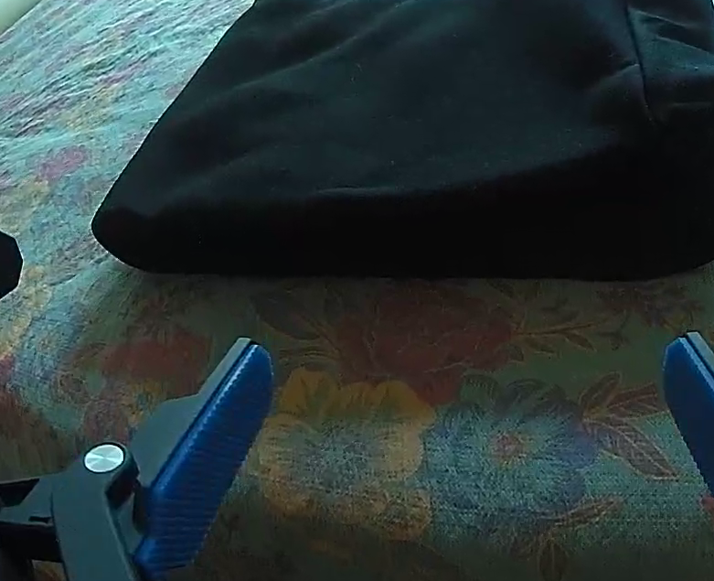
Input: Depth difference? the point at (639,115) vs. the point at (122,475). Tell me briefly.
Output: Around 96 mm deeper.
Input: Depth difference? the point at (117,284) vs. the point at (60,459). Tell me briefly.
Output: Around 54 mm deeper.
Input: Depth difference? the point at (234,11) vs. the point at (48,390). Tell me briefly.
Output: Around 267 mm deeper.
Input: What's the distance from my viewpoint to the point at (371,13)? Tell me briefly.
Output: I'd estimate 303 mm.
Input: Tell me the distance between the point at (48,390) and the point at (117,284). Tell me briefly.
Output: About 72 mm apart.
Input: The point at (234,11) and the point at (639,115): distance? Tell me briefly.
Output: It comes to 479 mm.
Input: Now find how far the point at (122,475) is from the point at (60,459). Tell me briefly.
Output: I get 200 mm.
